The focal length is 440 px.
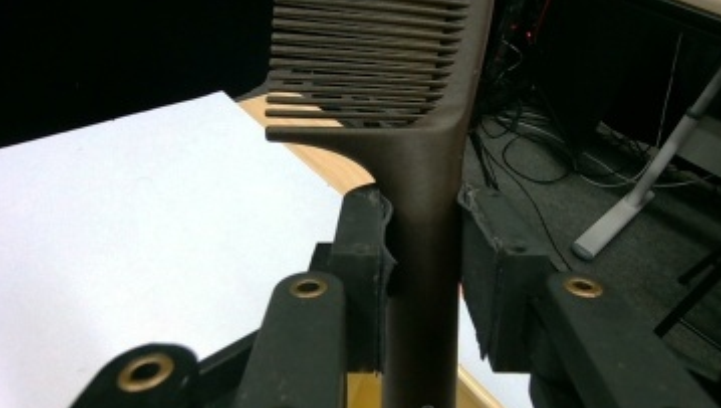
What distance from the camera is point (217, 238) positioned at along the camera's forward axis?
355mm

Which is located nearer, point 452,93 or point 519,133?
point 452,93

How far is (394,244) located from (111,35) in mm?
734

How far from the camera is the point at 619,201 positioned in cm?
146.9

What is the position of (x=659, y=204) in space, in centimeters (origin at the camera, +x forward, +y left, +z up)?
(153.6, -110.0, -0.1)

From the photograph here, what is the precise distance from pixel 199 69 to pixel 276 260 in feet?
1.875

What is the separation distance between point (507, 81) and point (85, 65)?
5.253 ft

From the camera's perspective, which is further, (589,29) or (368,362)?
(589,29)

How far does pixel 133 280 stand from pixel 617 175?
175.7 centimetres

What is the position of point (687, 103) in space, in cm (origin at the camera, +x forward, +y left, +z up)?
(136.2, -107.9, 33.1)

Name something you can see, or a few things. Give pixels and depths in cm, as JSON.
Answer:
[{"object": "handle", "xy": [420, 256], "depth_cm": 9.6}, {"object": "teeth", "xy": [372, 35], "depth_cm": 9.6}]

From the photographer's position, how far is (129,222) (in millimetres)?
357

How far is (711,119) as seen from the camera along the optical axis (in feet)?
3.971

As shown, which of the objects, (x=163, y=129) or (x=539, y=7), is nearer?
(x=163, y=129)

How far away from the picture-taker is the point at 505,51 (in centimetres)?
177.2

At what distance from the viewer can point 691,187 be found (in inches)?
64.42

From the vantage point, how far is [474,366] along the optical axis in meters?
0.294

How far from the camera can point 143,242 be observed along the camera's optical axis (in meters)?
0.344
